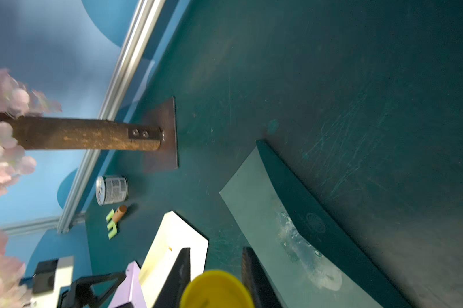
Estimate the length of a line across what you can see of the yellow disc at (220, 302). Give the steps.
Physical size ≈ 2.5 cm
Edges: (180, 302), (252, 302)
Size in the image = 252 - 180 = 72 px
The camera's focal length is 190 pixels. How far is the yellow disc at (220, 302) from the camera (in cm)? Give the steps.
Distance = focal length × physical size / size in the image = 190 × 2.5 / 72 = 6.6 cm
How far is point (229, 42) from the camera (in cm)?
31.3
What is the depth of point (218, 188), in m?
0.319
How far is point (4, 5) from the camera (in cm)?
31.4
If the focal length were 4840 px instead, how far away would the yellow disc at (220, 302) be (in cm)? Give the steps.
Distance = focal length × physical size / size in the image = 4840 × 2.5 / 72 = 168.1 cm
